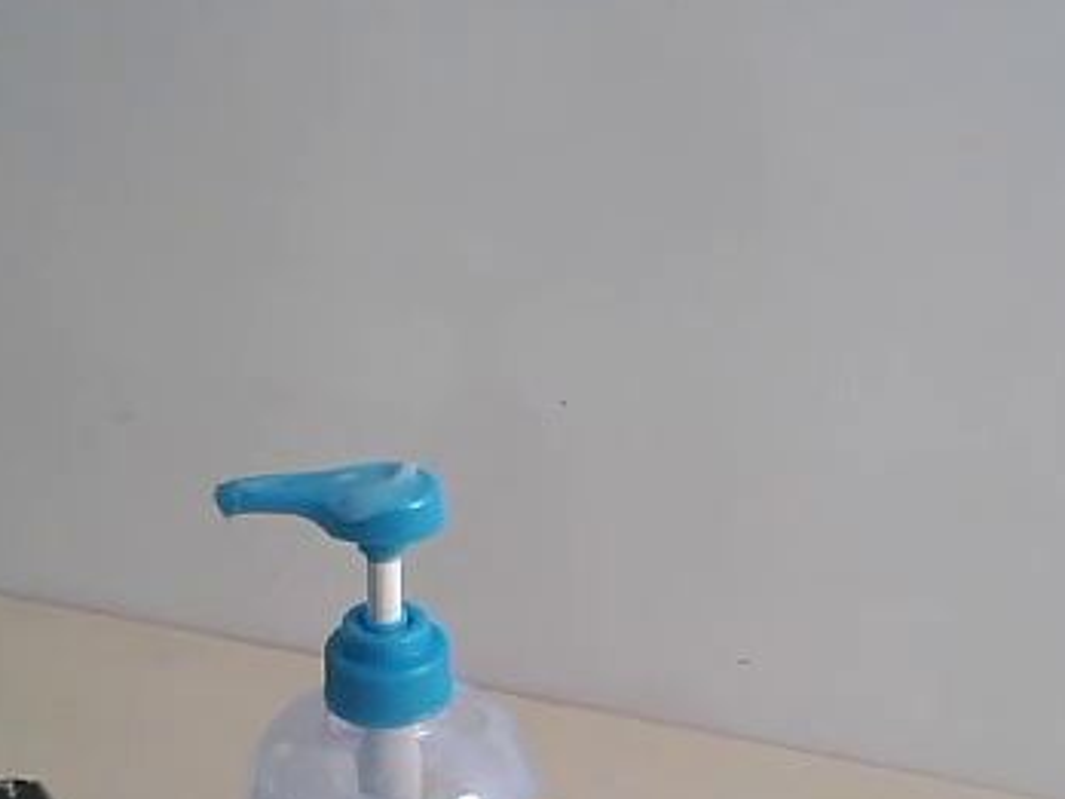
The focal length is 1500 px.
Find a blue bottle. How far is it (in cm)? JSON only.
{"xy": [396, 742], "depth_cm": 41.5}
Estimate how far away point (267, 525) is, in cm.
79.1
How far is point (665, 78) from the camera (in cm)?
61.0
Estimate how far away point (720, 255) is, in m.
0.637
